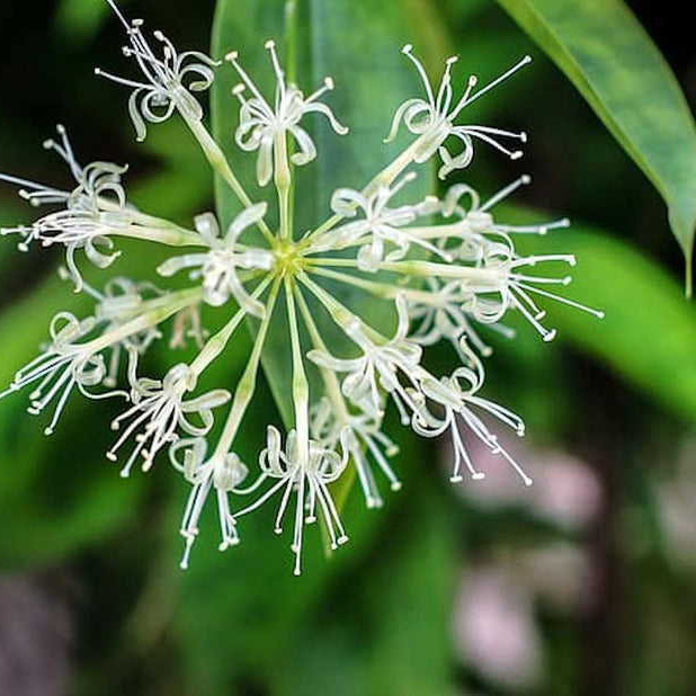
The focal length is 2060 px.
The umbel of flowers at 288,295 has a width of 35 millimeters.
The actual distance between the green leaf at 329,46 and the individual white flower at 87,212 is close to 26 millimeters.
